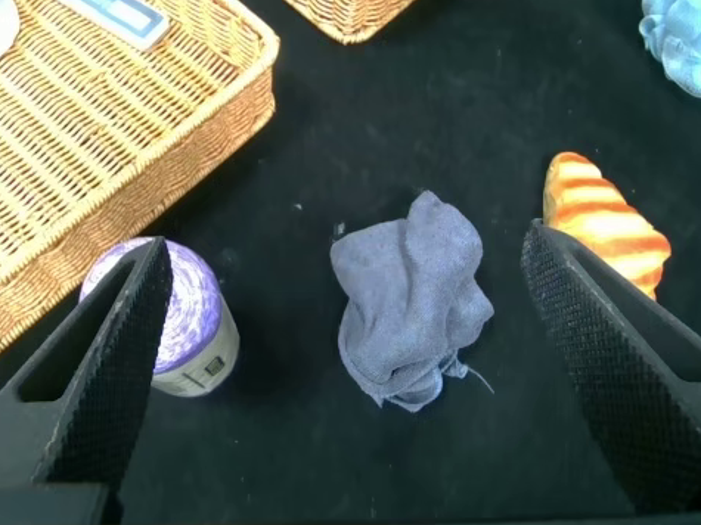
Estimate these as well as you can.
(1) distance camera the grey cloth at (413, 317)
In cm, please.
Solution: 27.3 cm
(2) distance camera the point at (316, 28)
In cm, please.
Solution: 41.3 cm
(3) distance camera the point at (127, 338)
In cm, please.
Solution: 9.0 cm
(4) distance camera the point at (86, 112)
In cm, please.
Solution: 34.2 cm
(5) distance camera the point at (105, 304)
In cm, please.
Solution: 9.0 cm
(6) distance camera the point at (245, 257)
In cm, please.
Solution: 32.9 cm
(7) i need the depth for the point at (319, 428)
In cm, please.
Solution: 29.8 cm
